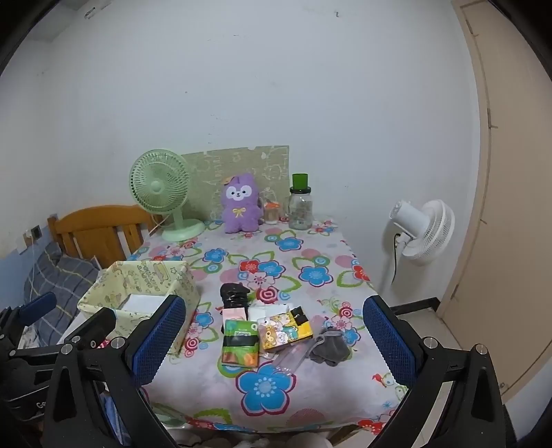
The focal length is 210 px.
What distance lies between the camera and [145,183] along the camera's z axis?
21.99 inches

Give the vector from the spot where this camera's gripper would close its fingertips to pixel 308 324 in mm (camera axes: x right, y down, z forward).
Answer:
(48, 90, 156)

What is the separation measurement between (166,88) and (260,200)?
624mm

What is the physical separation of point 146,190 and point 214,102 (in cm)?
41.1

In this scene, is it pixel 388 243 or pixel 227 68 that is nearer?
pixel 227 68

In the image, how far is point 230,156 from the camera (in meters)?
0.760

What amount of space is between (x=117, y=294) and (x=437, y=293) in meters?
1.665

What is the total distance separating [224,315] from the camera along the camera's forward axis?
341 mm

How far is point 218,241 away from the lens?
2.233 feet

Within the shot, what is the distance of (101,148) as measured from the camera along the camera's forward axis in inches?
27.03

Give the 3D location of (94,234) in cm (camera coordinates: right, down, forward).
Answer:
(-96.6, -0.9, 83.8)

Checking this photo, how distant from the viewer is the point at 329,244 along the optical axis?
0.627 metres

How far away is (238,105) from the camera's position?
0.673m

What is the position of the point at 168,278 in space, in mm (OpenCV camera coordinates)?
(-215, 86, 390)

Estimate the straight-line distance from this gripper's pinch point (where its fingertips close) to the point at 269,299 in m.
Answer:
0.306

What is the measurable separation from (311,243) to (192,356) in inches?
17.92

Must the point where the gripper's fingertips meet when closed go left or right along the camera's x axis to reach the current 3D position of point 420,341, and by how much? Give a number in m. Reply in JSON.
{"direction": "right", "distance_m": 0.058}

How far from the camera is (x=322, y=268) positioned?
51.3 centimetres

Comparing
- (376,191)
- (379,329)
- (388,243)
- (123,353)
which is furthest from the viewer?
(388,243)

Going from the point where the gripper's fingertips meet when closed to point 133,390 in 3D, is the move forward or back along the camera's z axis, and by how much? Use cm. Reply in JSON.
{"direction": "back", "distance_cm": 8.6}

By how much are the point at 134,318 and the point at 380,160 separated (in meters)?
0.933

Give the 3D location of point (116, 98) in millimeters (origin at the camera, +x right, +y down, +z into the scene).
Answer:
(-704, -614, 595)

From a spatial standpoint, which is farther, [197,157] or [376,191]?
[376,191]

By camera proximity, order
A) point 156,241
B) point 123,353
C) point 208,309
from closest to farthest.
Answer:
point 123,353 → point 208,309 → point 156,241

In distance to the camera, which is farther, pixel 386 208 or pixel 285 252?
pixel 386 208

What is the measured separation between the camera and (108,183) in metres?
0.762

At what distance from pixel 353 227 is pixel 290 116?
53.4cm
